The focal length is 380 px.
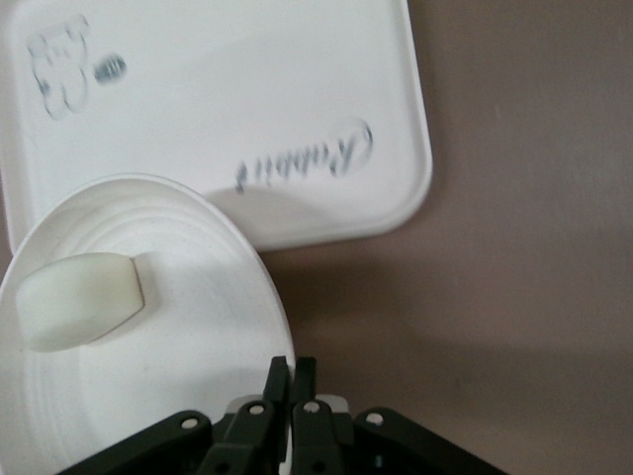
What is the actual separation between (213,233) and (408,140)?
4.24 inches

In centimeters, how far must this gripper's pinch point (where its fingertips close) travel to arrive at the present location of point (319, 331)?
5.6

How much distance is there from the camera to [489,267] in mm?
192

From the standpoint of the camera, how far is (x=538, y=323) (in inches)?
7.32

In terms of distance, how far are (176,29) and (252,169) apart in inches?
4.10

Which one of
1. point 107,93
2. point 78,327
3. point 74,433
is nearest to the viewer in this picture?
point 78,327

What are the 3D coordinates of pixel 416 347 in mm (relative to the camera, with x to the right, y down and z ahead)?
(52, 58, 203)

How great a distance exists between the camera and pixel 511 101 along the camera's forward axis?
187 mm

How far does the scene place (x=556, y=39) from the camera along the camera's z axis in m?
0.18

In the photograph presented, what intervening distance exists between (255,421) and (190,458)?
20mm

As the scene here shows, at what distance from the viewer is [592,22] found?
6.91 inches

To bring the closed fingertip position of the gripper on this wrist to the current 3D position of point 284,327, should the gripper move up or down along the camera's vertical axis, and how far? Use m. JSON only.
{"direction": "up", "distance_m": 0.023}

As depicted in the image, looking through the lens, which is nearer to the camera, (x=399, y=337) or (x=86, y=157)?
(x=399, y=337)

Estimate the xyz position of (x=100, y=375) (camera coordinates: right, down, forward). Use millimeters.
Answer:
(-114, 71, 198)

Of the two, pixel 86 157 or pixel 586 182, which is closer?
pixel 586 182

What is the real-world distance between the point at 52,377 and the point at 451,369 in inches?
8.28

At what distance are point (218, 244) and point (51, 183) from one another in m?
0.18

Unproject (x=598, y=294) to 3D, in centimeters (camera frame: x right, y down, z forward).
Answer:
(13.1, 2.6, 17.8)

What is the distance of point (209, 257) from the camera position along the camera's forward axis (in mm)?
173

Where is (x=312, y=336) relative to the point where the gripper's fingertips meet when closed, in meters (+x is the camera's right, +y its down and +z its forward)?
(0.007, -0.004, 0.055)

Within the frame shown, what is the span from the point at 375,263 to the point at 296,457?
5.12 inches

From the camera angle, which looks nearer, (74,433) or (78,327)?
(78,327)

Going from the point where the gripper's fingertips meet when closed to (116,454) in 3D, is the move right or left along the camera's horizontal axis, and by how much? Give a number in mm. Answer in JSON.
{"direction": "left", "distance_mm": 41}

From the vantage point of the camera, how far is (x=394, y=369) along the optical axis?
0.21 meters

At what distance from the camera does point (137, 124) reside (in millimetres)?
246

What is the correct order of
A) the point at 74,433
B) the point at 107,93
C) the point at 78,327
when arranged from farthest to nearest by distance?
the point at 107,93
the point at 74,433
the point at 78,327

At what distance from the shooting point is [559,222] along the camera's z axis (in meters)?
0.18
